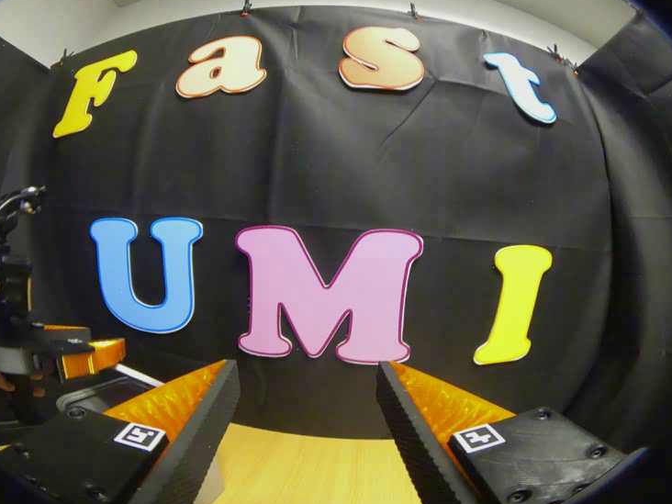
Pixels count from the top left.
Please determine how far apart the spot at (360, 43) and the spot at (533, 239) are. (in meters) roughly 0.684 meters
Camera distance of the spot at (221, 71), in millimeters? Estimated at 540 millimeters.
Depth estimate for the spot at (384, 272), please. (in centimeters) Depth: 57.8 centimeters.
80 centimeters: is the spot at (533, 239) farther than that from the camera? No.
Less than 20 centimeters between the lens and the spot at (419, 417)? Yes.
